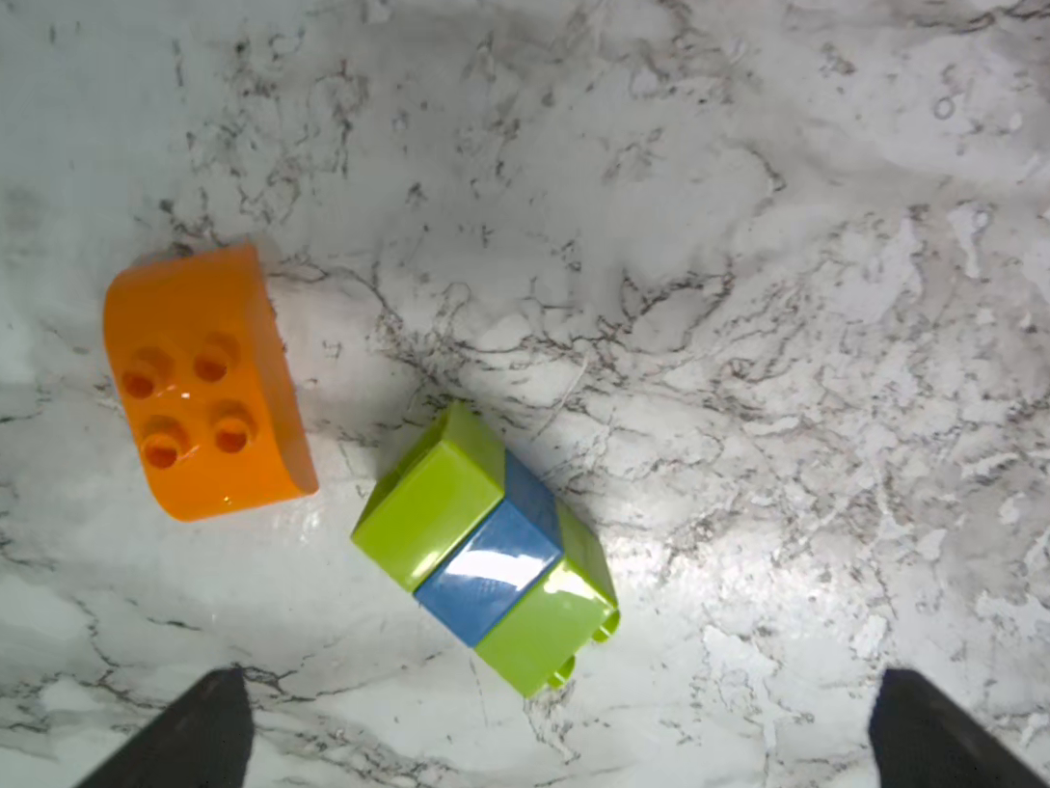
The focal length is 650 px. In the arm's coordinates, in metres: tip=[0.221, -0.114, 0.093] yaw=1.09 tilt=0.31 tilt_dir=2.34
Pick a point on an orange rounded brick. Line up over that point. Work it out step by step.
Orange rounded brick: pixel (203, 386)
Spot straight below the gripper: (526, 536)
Gap right in the image ≈ -0.072 m
Gap up in the image ≈ 0.030 m
Image right, in the arm's axes = (cos(yaw), sin(yaw)) = (cos(1.09), sin(1.09)) = (0.462, 0.887)
Image up, in the arm's axes = (-sin(yaw), cos(yaw)) = (-0.887, 0.462)
Move = gap right × image right + gap up × image up = -0.072 × (0.462, 0.887) + 0.030 × (-0.887, 0.462) = (-0.060, -0.050) m
New position = tip + move = (0.221, -0.114) + (-0.060, -0.050) = (0.161, -0.164) m
Distance to move = √((-0.060)² + (-0.050)²) = 0.078 m
Lined up already (within 0.02 m)? 0.078 ≥ 0.02, so no
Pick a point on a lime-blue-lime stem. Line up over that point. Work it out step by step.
Lime-blue-lime stem: pixel (483, 550)
Spot straight below the gripper: (526, 536)
Gap right in the image ≈ -0.009 m
Gap up in the image ≈ -0.002 m
Image right, in the arm's axes = (cos(yaw), sin(yaw)) = (cos(1.09), sin(1.09)) = (0.462, 0.887)
Image up, in the arm's axes = (-sin(yaw), cos(yaw)) = (-0.887, 0.462)
Move = gap right × image right + gap up × image up = -0.009 × (0.462, 0.887) + (-0.002) × (-0.887, 0.462) = (-0.002, -0.009) m
New position = tip + move = (0.221, -0.114) + (-0.002, -0.009) = (0.219, -0.123) m
Distance to move = √((-0.002)² + (-0.009)²) = 0.009 m
Lined up already (within 0.02 m)? 0.009 < 0.02, so yes
